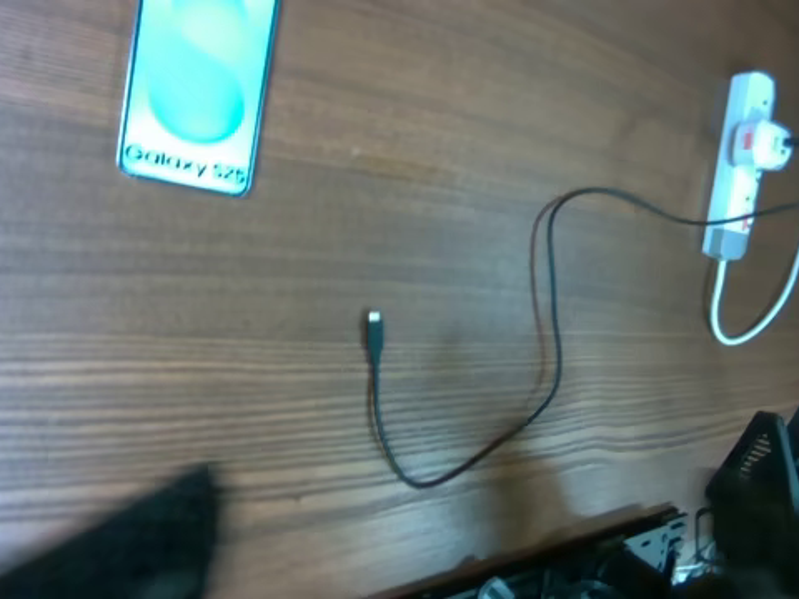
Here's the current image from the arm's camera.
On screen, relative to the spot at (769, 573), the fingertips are higher.
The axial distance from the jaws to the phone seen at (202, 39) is 27 cm.
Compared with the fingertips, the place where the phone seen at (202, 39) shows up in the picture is higher.
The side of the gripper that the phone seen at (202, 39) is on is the left.
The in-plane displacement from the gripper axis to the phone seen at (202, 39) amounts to 16 cm left and 7 cm up.
